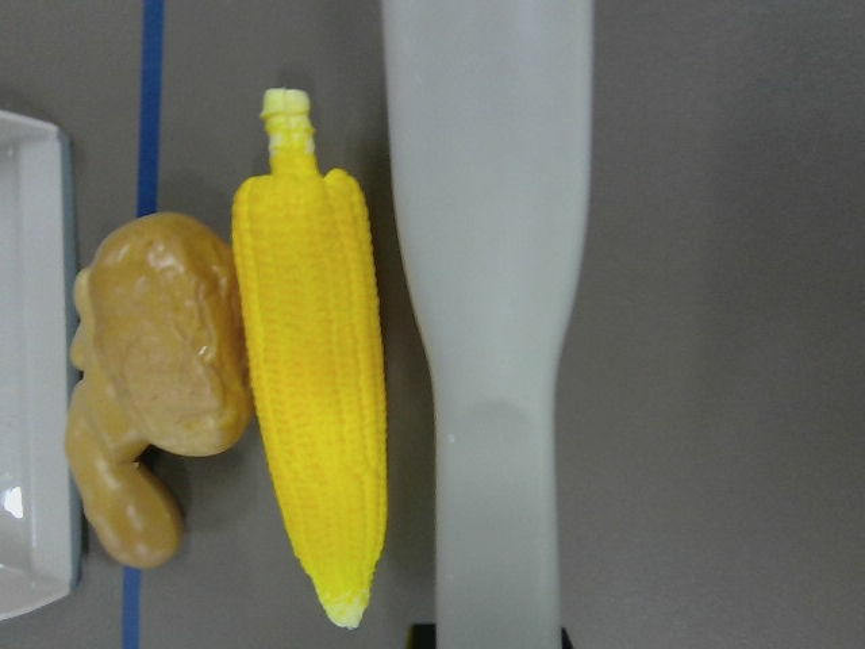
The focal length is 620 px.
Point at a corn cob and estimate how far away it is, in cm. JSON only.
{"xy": [299, 223], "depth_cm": 21.2}
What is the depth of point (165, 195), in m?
0.279
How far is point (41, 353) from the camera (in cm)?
30.4
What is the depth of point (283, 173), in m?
0.218
